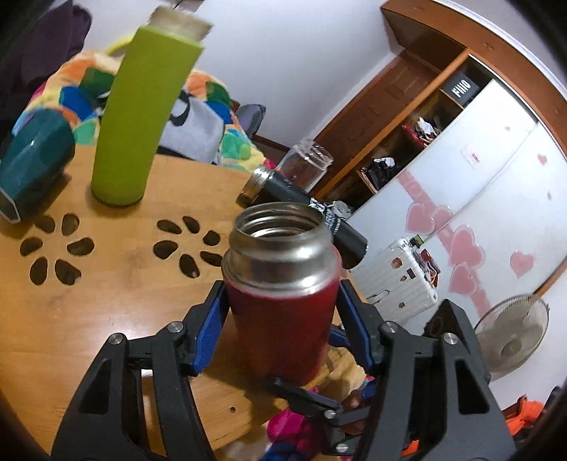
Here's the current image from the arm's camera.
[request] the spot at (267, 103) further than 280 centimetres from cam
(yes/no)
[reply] No.
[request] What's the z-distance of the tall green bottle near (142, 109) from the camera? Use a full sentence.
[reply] The camera sees the tall green bottle near (142, 109) at a depth of 12.1 centimetres.
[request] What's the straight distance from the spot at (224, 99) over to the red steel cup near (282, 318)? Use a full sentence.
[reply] In the real scene, the spot at (224, 99) and the red steel cup near (282, 318) are separated by 91.2 centimetres, point to point.
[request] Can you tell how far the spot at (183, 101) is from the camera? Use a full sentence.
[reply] The spot at (183, 101) appears at a camera distance of 43.4 centimetres.
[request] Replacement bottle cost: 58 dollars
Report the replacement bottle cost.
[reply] 58 dollars
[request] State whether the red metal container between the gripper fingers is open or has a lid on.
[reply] Open, with no lid
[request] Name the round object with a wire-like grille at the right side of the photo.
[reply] A fan
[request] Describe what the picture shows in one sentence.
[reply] Black gripper fingers hold a red metal bottle without a lid over a wooden table with other bottles on it, in a room with a white wardrobe decorated with pink hearts.
